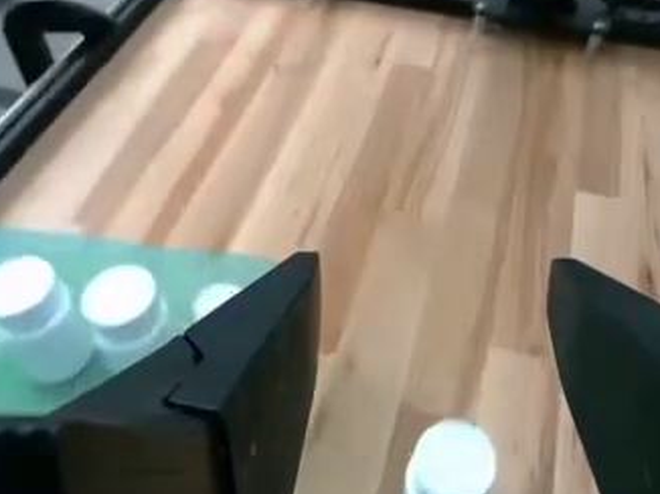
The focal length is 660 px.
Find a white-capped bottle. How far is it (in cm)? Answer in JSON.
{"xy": [124, 306], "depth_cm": 32.7}
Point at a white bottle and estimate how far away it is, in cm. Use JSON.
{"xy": [21, 296], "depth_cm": 32.9}
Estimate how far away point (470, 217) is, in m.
0.470
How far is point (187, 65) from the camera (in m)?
0.581
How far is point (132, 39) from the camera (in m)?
0.605
